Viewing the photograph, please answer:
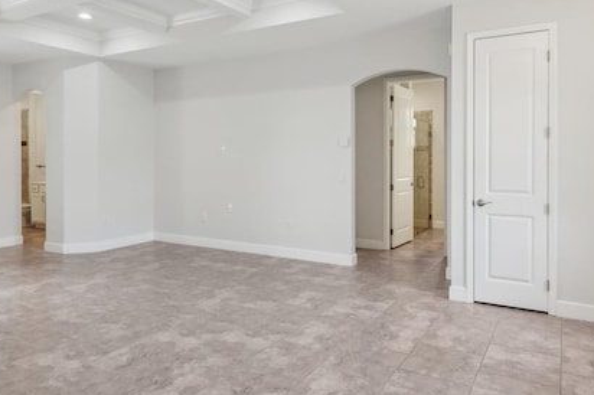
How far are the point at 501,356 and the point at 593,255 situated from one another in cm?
130

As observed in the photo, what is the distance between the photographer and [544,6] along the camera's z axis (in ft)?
11.9

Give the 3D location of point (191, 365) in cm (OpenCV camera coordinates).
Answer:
(-68, 108, 309)

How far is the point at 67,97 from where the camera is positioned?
662cm

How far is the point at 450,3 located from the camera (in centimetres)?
402

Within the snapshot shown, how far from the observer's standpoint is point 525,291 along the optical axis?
3900 mm

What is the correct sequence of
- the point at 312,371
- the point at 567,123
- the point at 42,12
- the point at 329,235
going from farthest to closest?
the point at 329,235
the point at 42,12
the point at 567,123
the point at 312,371

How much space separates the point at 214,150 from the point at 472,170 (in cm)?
402

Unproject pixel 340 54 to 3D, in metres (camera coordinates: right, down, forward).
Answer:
(0.56, -1.80, 5.58)

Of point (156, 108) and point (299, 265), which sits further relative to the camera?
point (156, 108)

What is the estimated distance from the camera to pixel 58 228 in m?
6.81

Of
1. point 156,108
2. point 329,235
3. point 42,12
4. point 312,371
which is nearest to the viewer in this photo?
point 312,371

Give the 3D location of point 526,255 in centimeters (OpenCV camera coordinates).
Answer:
(198, 50, 387)

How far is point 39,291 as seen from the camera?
484 centimetres

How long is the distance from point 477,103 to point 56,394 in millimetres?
3733

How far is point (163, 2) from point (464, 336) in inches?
174

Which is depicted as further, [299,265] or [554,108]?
[299,265]

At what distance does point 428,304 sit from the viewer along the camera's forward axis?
13.7 ft

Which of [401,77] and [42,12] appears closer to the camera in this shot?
[42,12]

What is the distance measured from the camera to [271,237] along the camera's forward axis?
20.9 ft

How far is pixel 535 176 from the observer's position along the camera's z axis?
148 inches

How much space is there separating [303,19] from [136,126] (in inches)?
144

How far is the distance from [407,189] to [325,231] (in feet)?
6.34
